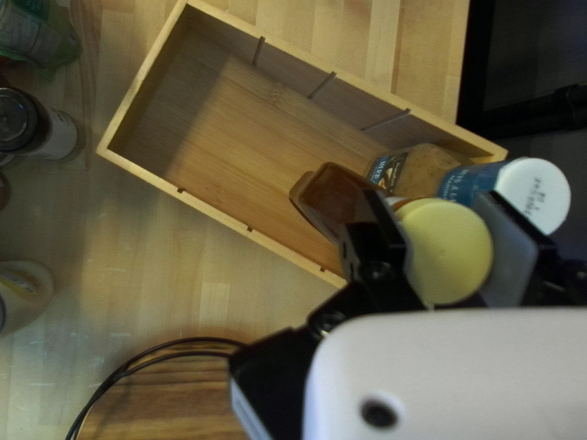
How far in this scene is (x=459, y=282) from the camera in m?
0.15

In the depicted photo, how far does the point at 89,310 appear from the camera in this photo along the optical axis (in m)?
0.39

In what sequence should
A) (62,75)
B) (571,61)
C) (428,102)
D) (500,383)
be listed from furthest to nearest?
(571,61)
(428,102)
(62,75)
(500,383)

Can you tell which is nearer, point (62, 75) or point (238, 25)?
point (238, 25)

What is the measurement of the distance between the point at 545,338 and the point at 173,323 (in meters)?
0.37

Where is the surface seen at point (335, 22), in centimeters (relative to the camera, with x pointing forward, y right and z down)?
(41.9, 4.0, -19.2)

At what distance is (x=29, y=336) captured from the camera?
0.38 m

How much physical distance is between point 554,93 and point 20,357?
640mm

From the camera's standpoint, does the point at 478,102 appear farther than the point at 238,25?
Yes

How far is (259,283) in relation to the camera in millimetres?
421

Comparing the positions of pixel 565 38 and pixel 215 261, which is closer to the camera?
pixel 215 261

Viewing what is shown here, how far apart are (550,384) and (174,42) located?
1.181 feet

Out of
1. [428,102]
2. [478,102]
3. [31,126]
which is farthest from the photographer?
[478,102]

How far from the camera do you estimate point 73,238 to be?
1.262 ft

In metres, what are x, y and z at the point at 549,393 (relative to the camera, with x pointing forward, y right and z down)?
(0.069, 0.039, 0.026)

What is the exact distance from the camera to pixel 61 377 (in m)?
0.39

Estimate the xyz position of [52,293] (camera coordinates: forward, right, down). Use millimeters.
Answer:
(370, -215, 66)

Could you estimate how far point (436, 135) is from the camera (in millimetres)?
337

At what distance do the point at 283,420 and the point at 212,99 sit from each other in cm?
34.9

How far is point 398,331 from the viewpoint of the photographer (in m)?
0.08

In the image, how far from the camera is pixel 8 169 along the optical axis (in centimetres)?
37.0

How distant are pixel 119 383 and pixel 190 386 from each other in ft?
0.21

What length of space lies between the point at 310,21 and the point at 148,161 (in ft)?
0.67
